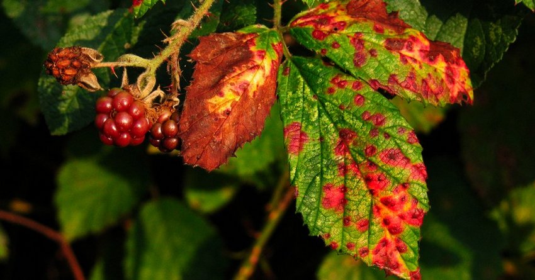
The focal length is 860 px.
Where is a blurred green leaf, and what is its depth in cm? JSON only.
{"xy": [73, 97], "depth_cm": 26.8}
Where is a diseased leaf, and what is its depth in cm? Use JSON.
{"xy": [229, 94], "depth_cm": 23.1}
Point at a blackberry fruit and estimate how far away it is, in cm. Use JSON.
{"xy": [121, 119], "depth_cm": 22.1}
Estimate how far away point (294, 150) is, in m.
0.234
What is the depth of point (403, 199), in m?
0.228
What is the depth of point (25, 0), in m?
0.342
